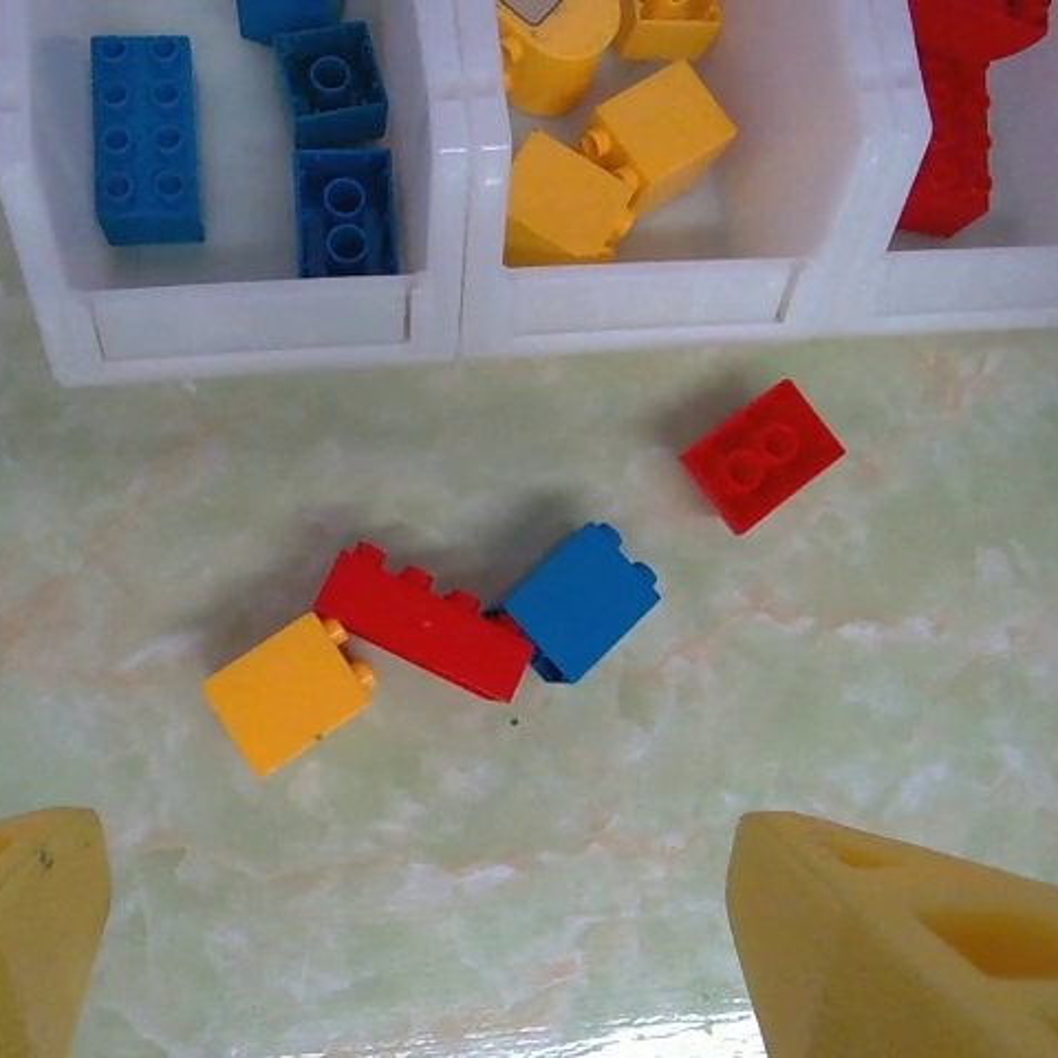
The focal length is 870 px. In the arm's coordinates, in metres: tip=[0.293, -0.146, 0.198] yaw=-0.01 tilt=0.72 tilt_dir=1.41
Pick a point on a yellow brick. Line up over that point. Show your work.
Yellow brick: pixel (289, 691)
Where the gripper would land: (344, 737)
Gap right in the image ≈ -0.017 m
Gap up in the image ≈ 0.014 m
Image right, in the arm's axes = (cos(yaw), sin(yaw)) = (cos(-0.01), sin(-0.01)) = (1.000, -0.010)
Image up, in the arm's axes = (-sin(yaw), cos(yaw)) = (0.010, 1.000)
Move = gap right × image right + gap up × image up = -0.017 × (1.000, -0.010) + 0.014 × (0.010, 1.000) = (-0.017, 0.014) m
Target = tip + move = (0.293, -0.146) + (-0.017, 0.014) = (0.276, -0.132) m
Length of the move = √((-0.017)² + 0.014²) = 0.022 m
Already lined up (within 0.02 m)? 0.022 ≥ 0.02, so no
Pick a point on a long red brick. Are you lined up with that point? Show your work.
Long red brick: pixel (424, 620)
Where the gripper would land: (344, 737)
Gap right in the image ≈ 0.021 m
Gap up in the image ≈ 0.035 m
Image right, in the arm's axes = (cos(yaw), sin(yaw)) = (cos(-0.01), sin(-0.01)) = (1.000, -0.010)
Image up, in the arm's axes = (-sin(yaw), cos(yaw)) = (0.010, 1.000)
Move = gap right × image right + gap up × image up = 0.021 × (1.000, -0.010) + 0.035 × (0.010, 1.000) = (0.021, 0.035) m
Target = tip + move = (0.293, -0.146) + (0.021, 0.035) = (0.314, -0.111) m
Length of the move = √(0.021² + 0.035²) = 0.041 m
Lined up (within 0.02 m)? 0.041 ≥ 0.02, so no
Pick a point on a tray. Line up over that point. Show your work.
Tray: pixel (254, 331)
Where the gripper would land: (344, 737)
Gap right in the image ≈ -0.032 m
Gap up in the image ≈ 0.117 m
Image right, in the arm's axes = (cos(yaw), sin(yaw)) = (cos(-0.01), sin(-0.01)) = (1.000, -0.010)
Image up, in the arm's axes = (-sin(yaw), cos(yaw)) = (0.010, 1.000)
Move = gap right × image right + gap up × image up = -0.032 × (1.000, -0.010) + 0.117 × (0.010, 1.000) = (-0.031, 0.117) m
Target = tip + move = (0.293, -0.146) + (-0.031, 0.117) = (0.262, -0.029) m
Length of the move = √((-0.031)² + 0.117²) = 0.121 m
Already lined up (within 0.02 m)? 0.121 ≥ 0.02, so no
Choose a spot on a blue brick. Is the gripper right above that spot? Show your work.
Blue brick: pixel (578, 598)
Where the gripper would land: (344, 737)
Gap right in the image ≈ 0.067 m
Gap up in the image ≈ 0.043 m
Image right, in the arm's axes = (cos(yaw), sin(yaw)) = (cos(-0.01), sin(-0.01)) = (1.000, -0.010)
Image up, in the arm's axes = (-sin(yaw), cos(yaw)) = (0.010, 1.000)
Move = gap right × image right + gap up × image up = 0.067 × (1.000, -0.010) + 0.043 × (0.010, 1.000) = (0.067, 0.042) m
Target = tip + move = (0.293, -0.146) + (0.067, 0.042) = (0.360, -0.104) m
Length of the move = √(0.067² + 0.042²) = 0.079 m
Lined up (within 0.02 m)? 0.079 ≥ 0.02, so no
